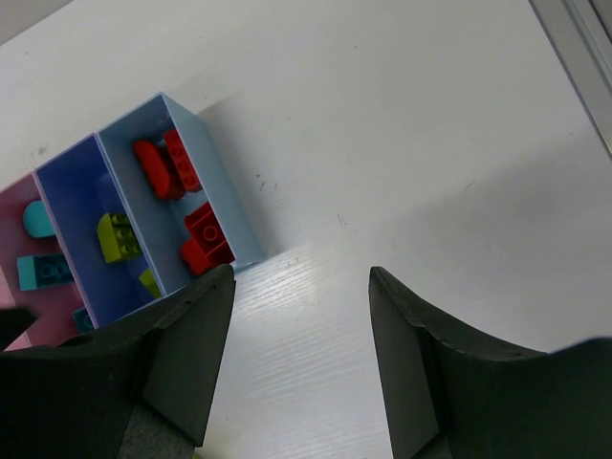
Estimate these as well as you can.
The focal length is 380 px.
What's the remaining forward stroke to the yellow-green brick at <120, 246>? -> 0.142 m.
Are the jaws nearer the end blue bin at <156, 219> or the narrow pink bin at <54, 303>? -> The end blue bin.
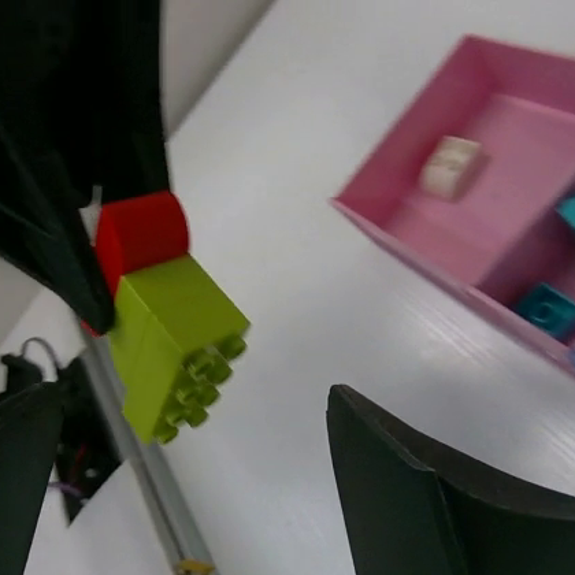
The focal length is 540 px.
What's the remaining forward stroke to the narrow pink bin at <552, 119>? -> 0.317 m.
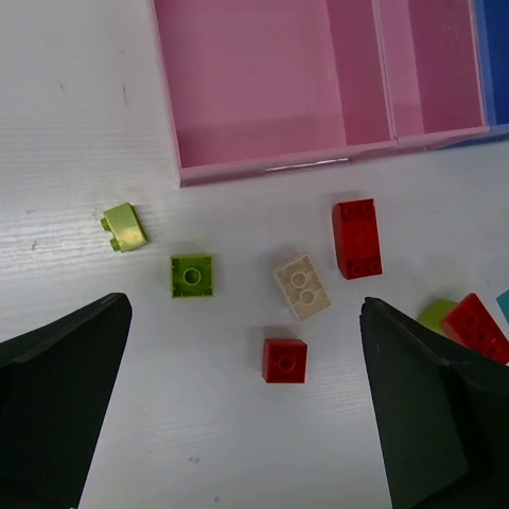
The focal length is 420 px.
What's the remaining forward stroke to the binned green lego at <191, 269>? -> 0.112 m.
